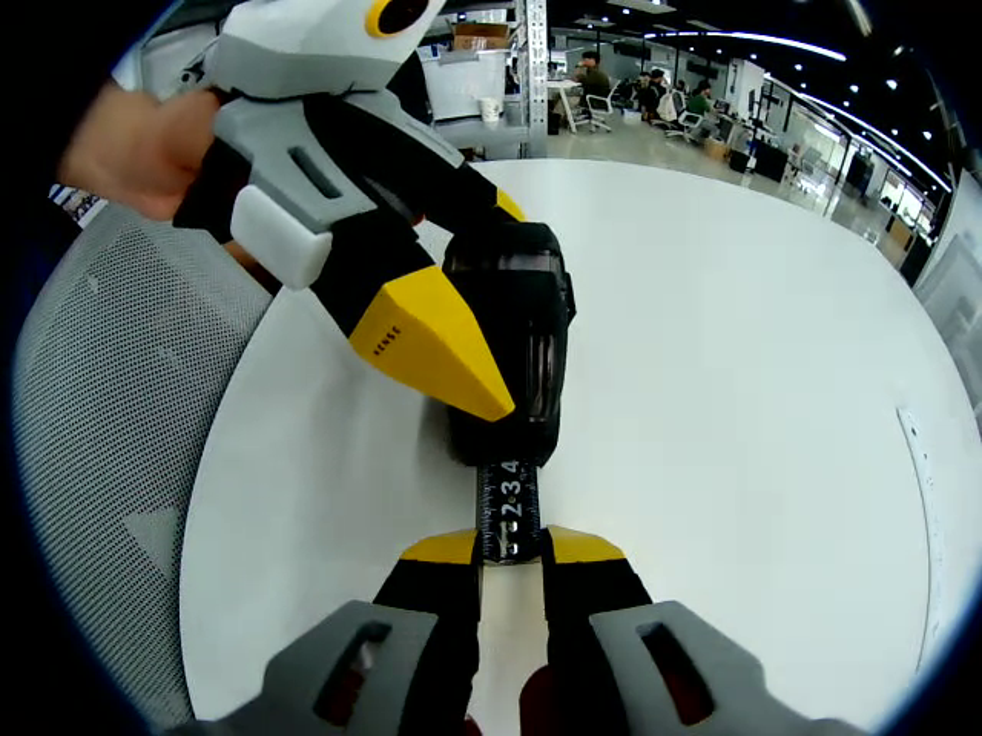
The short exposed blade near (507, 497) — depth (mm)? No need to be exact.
109
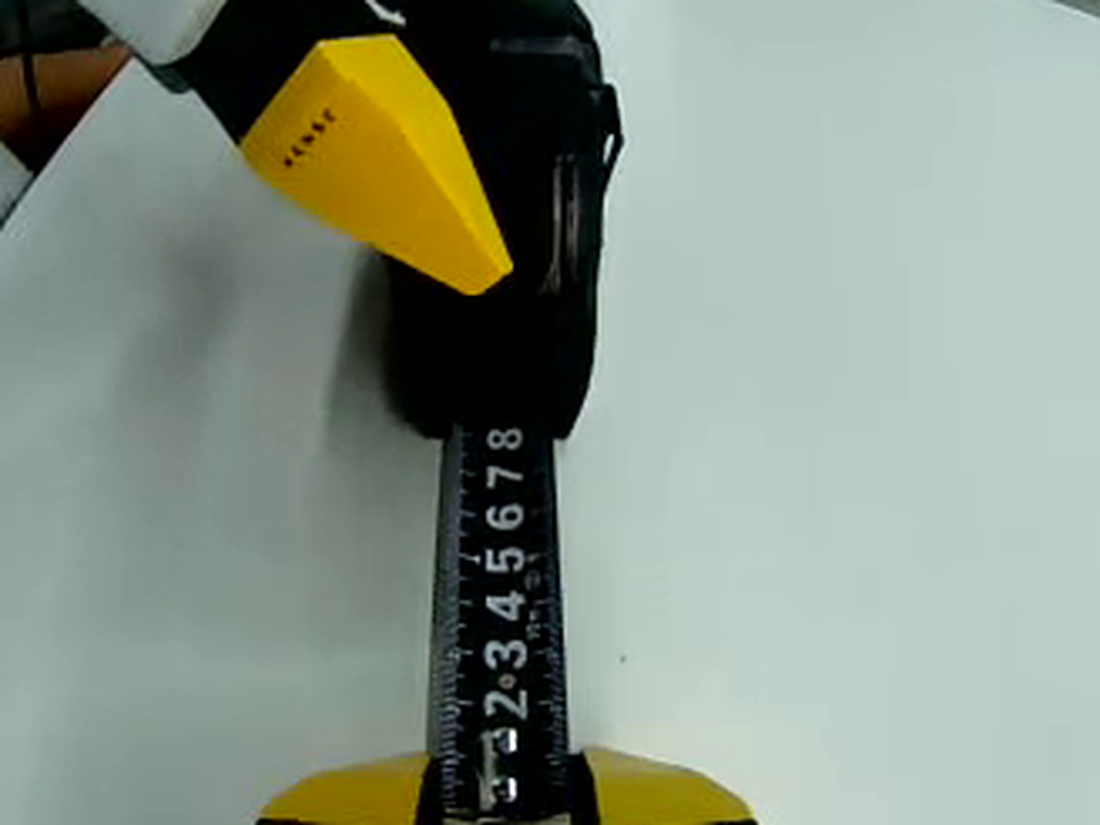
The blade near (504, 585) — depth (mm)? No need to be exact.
132
